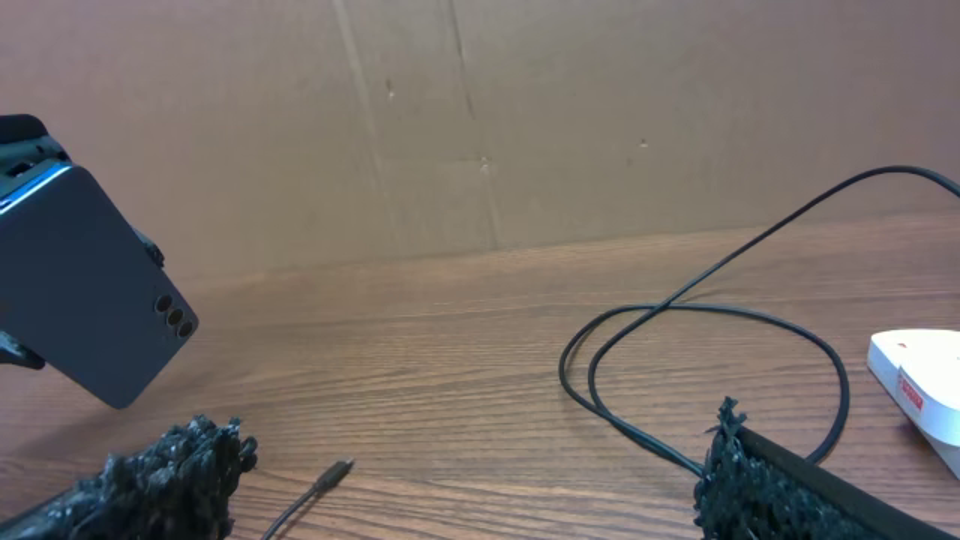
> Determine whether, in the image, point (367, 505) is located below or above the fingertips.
Below.
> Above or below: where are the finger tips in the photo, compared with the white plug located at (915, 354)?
Below.
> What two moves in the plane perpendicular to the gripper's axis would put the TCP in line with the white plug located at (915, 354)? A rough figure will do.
Right: 0.28 metres / down: 0.10 metres.
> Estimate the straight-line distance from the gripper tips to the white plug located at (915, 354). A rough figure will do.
0.35 metres.
